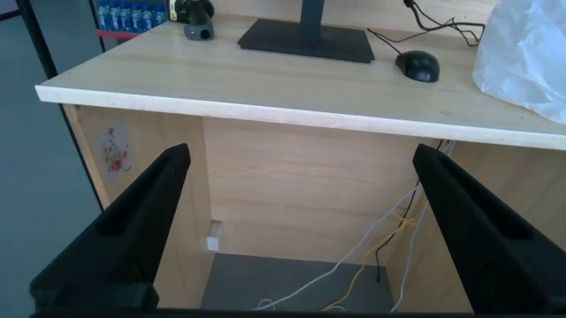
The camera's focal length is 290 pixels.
What distance separates the counter at (x=265, y=111) from the camera? [cm]

30.9 centimetres

